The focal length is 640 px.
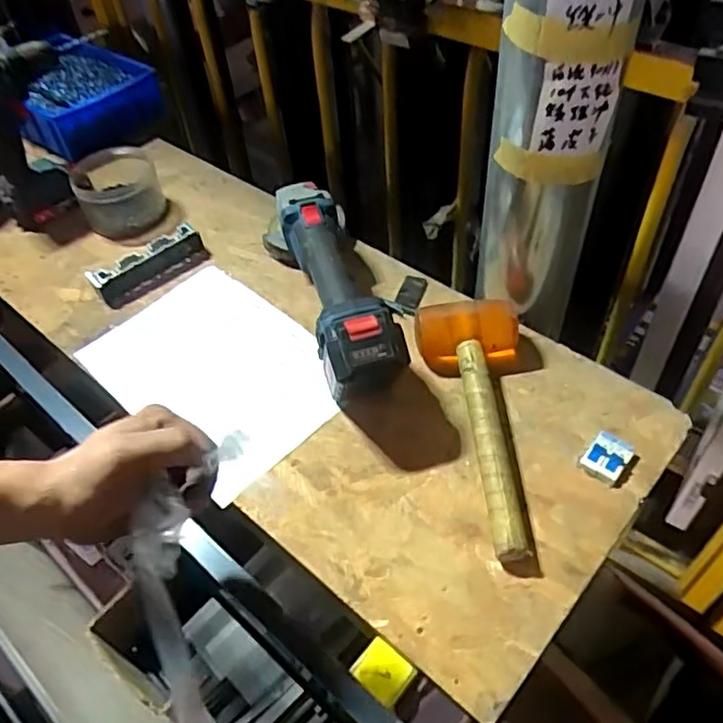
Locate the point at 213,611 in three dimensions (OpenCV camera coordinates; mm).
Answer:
(-229, 387, 991)

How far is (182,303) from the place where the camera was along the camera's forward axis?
82.3cm

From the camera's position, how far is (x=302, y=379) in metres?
0.788

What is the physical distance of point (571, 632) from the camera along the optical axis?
135.7 cm

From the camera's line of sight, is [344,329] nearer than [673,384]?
Yes

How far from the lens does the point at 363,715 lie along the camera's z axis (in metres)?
0.460

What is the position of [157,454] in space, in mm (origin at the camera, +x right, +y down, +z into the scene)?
(-127, 58, 399)

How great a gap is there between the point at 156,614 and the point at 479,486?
317 mm

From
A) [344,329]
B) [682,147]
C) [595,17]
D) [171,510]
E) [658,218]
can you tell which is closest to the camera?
[171,510]

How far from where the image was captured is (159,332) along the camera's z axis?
0.818 metres

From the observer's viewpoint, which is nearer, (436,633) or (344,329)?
(436,633)

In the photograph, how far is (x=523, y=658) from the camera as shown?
0.514m

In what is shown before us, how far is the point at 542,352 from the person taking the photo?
0.731 metres

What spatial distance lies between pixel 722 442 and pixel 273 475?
0.896m

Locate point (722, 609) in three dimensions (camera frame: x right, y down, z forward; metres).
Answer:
(0.682, 0.468, 1.207)

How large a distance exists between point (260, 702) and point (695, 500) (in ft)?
2.953

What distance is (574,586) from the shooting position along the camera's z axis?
555mm

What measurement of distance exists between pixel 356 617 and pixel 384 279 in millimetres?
429

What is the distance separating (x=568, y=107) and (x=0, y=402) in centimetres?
117.1

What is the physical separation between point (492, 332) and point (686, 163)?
0.308m

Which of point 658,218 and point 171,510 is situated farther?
point 658,218

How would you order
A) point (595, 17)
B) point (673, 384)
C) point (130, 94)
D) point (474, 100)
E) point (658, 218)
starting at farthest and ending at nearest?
point (130, 94) → point (673, 384) → point (474, 100) → point (658, 218) → point (595, 17)

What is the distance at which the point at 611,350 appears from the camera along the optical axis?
3.346 ft
